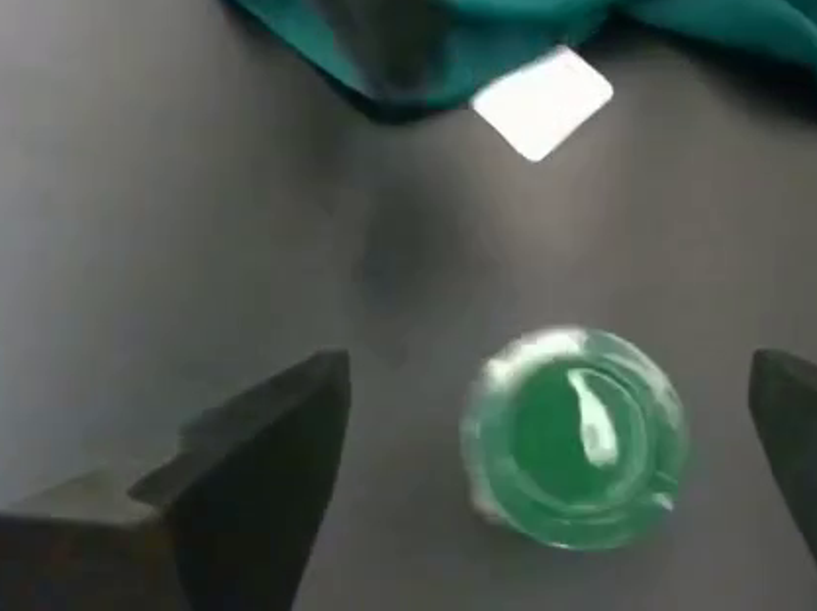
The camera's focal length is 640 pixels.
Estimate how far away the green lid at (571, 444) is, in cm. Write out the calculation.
Actual span: about 4.5 cm
Endpoints: (547, 545), (600, 332)
Span in pixels = sqrt((600 - 547)^2 + (545 - 332)^2) = 219 px
Depth = focal length * actual span / span in pixels = 640 * 4.5 / 219 = 13.2 cm
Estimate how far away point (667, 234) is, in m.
0.260
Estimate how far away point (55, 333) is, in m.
0.248
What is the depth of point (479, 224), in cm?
26.2
